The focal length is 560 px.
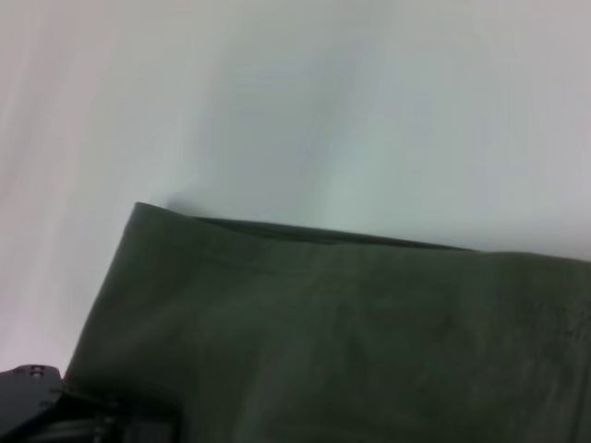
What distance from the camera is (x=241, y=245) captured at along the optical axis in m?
0.279

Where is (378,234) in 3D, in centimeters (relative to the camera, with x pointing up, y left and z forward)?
(-0.5, -3.2, 23.5)

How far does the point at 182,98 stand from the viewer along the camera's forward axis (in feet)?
1.140

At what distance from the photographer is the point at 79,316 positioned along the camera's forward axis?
1.134ft

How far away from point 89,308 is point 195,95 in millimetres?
144

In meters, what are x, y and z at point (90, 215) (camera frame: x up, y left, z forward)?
(0.005, 0.139, 0.374)

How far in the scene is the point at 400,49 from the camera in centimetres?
25.6

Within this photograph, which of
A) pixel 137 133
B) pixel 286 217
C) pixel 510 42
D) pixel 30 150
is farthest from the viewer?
pixel 30 150

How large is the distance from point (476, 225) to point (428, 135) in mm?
46

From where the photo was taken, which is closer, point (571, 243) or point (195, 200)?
point (571, 243)

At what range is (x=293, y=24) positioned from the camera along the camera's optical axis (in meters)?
0.306

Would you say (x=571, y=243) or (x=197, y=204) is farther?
(x=197, y=204)

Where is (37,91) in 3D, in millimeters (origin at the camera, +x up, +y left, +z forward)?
(112, 224, 480)

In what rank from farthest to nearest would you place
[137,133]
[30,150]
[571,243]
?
[30,150], [137,133], [571,243]

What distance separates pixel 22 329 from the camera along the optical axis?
15.22 inches

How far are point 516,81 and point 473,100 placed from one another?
0.017 metres

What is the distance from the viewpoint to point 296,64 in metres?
0.294

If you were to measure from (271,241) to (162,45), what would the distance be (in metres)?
0.185

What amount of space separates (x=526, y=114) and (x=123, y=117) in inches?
10.64

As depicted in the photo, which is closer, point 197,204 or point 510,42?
point 510,42

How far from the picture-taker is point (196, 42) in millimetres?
356

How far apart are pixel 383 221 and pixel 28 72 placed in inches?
16.10

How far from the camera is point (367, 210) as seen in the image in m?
0.242
